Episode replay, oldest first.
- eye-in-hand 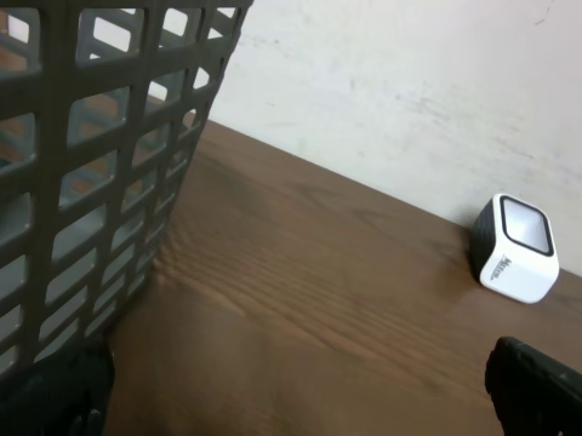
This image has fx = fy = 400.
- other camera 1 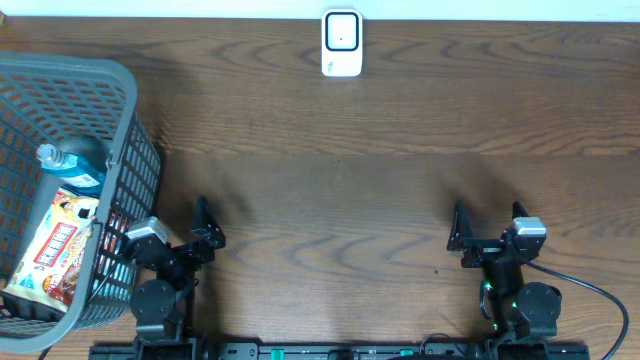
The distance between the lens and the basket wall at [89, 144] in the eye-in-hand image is 4.6 inches.
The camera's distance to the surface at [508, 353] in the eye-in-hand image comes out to 3.3 inches.
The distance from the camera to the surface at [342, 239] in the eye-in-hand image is 18.3 inches.
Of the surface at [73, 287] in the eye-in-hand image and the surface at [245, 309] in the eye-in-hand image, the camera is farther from the surface at [245, 309] in the eye-in-hand image.
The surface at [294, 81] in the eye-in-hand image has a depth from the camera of 22.1 inches.
